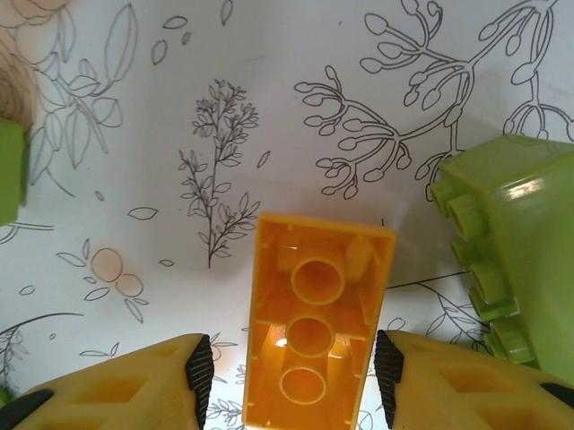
What's the range from the camera to the green brick located at <511, 252>?
a. 11.5 centimeters b. 6.6 centimeters
Answer: b
Which object, pixel <250, 67> or pixel <106, 286>, has more distance to the camera?
a. pixel <106, 286> b. pixel <250, 67>
Answer: a
How far back from the lens is pixel <421, 96>?
a. 8.9 centimeters b. 5.0 centimeters c. 2.8 centimeters d. 16.0 centimeters
Answer: a
i need the depth for the worktop located at <180, 107>
a. 9.8 centimeters b. 5.1 centimeters
Answer: a
how far is it the worktop located at <180, 107> to the green brick located at <511, 252>
a. 13.5 centimeters b. 5.7 centimeters c. 3.7 centimeters d. 8.8 centimeters
Answer: d
What depth does the camera see pixel <115, 187> at?
a. 7.7 centimeters b. 10.8 centimeters
Answer: b
